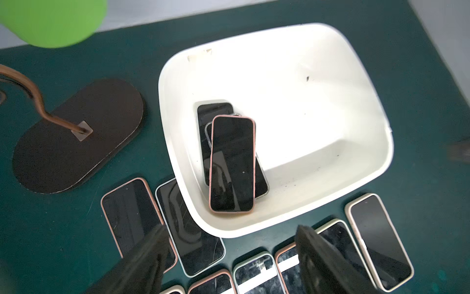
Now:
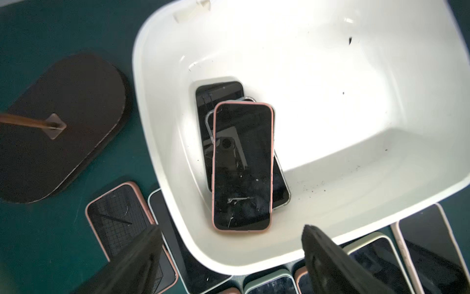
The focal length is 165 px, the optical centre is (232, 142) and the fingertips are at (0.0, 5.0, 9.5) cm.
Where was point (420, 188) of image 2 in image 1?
[357, 175]
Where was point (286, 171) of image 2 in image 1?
[265, 170]
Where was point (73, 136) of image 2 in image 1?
[97, 139]
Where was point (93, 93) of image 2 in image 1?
[117, 107]
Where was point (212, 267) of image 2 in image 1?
[210, 232]
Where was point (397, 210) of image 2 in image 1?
[341, 188]
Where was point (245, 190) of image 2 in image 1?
[234, 180]
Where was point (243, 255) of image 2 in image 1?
[233, 226]
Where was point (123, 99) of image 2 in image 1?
[141, 112]
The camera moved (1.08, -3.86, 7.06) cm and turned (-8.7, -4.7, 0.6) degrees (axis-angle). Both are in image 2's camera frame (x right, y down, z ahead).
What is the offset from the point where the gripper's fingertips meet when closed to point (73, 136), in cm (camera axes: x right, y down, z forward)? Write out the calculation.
Match in image 1: (97, 139)
Lens distortion: small
Without the rotation = (97, 139) rotated by (8.7, 4.7, -0.6) degrees = (117, 116)
Parallax in x = 117 − 73 = 44 px
Pixels from centre = 117 − 232 = -115 px
Depth = (focal length × move right − pixels from centre × move ahead) / parallax = (165 × 1.08 − (-115) × 7.06) / 44 = (178.2 − (-811.9)) / 44 = 990.1 / 44 = 22.5 cm
Right of the camera = (x − centre x) × depth / focal length = (73 − 232) × 22.5 / 165 = -21.7 cm
Down from the camera = (y − centre y) × depth / focal length = (136 − 142) × 22.5 / 165 = -0.8 cm
From the fingertips = (right, down, depth) − fingertips = (-21.7, -0.8, 22.5) − (0.0, 5.0, 9.5) = (-21.7, -5.8, 13.0) cm
Between the fingers? no
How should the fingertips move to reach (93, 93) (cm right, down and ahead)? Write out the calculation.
Match in image 1: (117, 107)
Lens distortion: small
Without the rotation = (117, 107) rotated by (8.7, 4.7, -0.6) degrees = (131, 84)
Parallax in x = 131 − 93 = 38 px
Pixels from centre = 131 − 232 = -101 px
Depth = (focal length × move right − pixels from centre × move ahead) / parallax = (165 × 1.08 − (-101) × 7.06) / 38 = (178.2 − (-713.06)) / 38 = 891.26 / 38 = 23.5 cm
Right of the camera ≈ -19.9 cm
Down from the camera ≈ -6.6 cm
From the fingertips = (right, down, depth) − fingertips = (-19.9, -6.6, 23.5) − (0.0, 5.0, 9.5) = (-19.9, -11.6, 14.0) cm
Between the fingers? no
